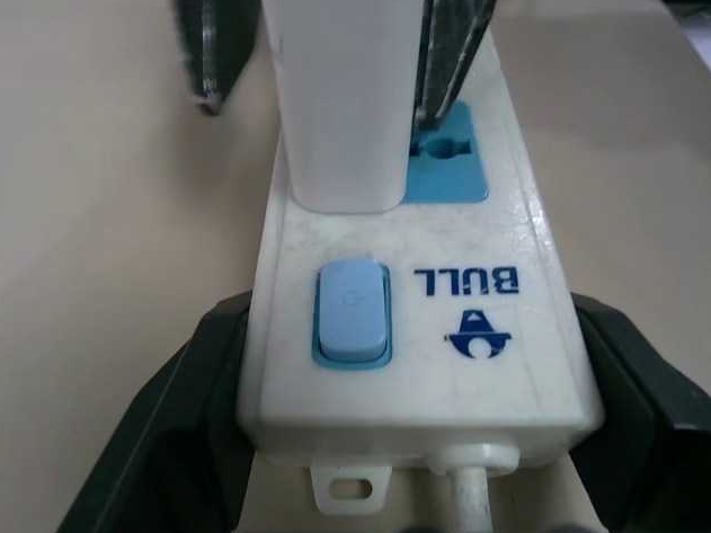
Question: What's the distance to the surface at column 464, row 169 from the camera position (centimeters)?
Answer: 9.7cm

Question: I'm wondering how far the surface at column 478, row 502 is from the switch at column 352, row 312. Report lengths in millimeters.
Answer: 34mm

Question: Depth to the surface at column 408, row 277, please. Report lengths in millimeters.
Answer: 81mm

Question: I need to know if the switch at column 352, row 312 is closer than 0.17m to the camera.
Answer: yes

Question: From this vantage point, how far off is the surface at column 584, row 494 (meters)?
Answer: 0.086m

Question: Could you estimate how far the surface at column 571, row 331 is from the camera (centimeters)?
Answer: 7.3cm

